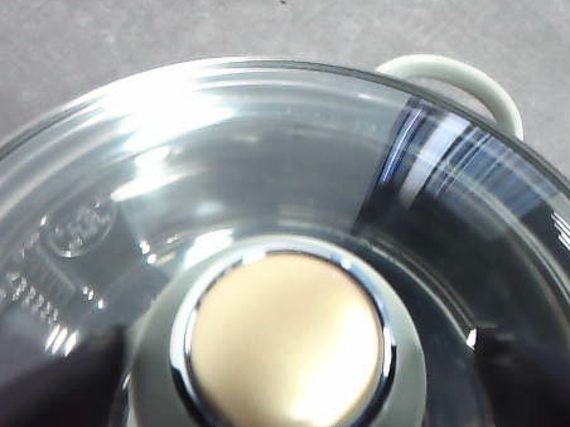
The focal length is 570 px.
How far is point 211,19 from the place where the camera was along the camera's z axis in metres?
0.408

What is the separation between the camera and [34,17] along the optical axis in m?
0.402

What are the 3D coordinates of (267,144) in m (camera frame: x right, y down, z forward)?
(-0.007, -0.027, 0.224)

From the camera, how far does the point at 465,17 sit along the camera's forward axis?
42.0cm

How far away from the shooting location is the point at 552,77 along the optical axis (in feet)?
1.308

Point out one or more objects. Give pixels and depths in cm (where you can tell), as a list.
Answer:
- lid (267, 236)
- knob (284, 353): 11.7 cm

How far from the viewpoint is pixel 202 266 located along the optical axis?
134 millimetres

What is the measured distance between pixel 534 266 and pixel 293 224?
3.76 inches

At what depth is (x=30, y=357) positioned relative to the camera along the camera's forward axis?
0.660 ft

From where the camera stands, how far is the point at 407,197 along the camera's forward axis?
22.9 cm

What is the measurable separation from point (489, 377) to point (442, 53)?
32.6 centimetres

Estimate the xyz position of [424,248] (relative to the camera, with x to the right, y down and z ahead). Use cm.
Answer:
(5.9, 1.5, 24.0)

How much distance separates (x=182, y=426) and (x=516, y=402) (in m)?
0.070

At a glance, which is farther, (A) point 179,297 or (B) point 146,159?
(B) point 146,159

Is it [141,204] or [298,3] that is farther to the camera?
[298,3]

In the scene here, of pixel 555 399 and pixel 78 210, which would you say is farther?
pixel 78 210

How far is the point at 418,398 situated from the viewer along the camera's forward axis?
138 mm

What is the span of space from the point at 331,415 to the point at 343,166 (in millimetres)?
132
